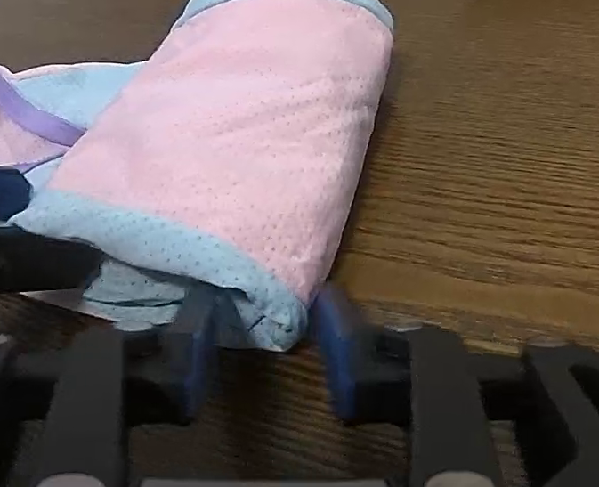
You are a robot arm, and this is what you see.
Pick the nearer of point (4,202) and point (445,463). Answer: point (445,463)
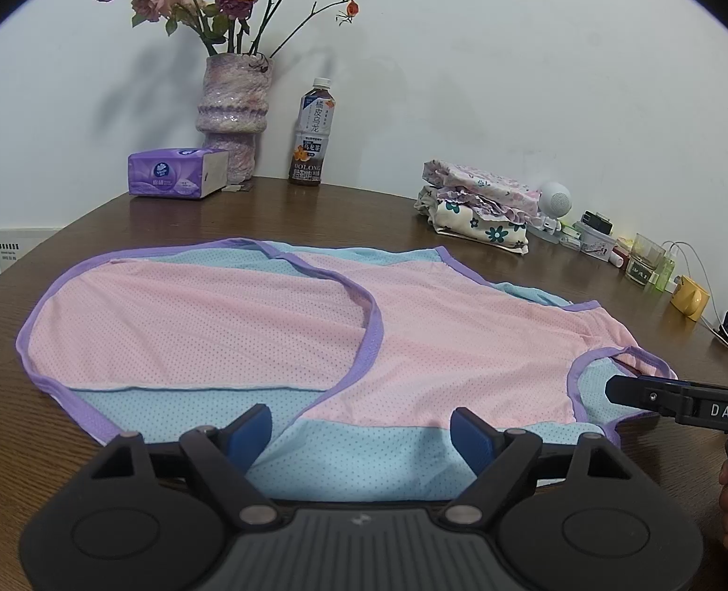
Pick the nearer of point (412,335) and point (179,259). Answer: point (412,335)
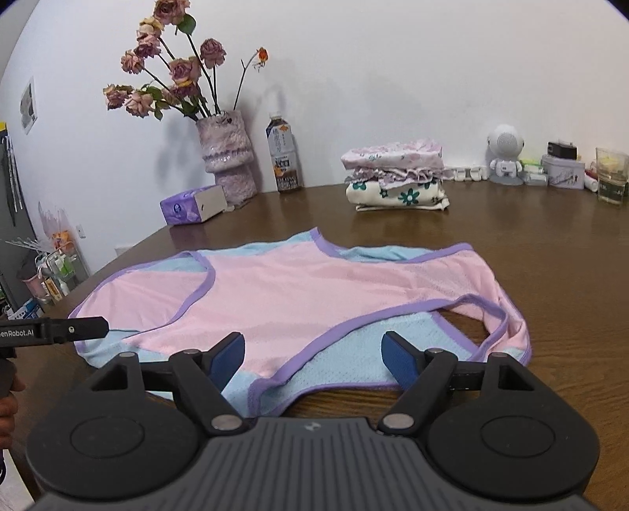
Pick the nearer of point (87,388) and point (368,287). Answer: point (87,388)
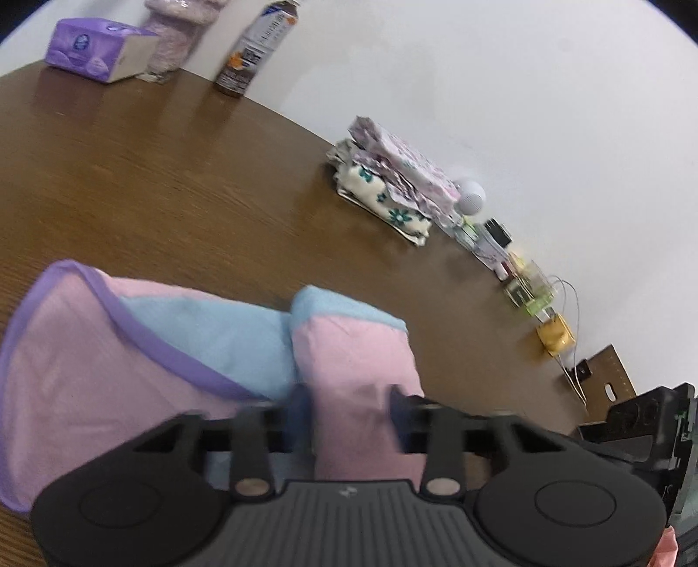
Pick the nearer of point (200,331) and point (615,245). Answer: point (200,331)
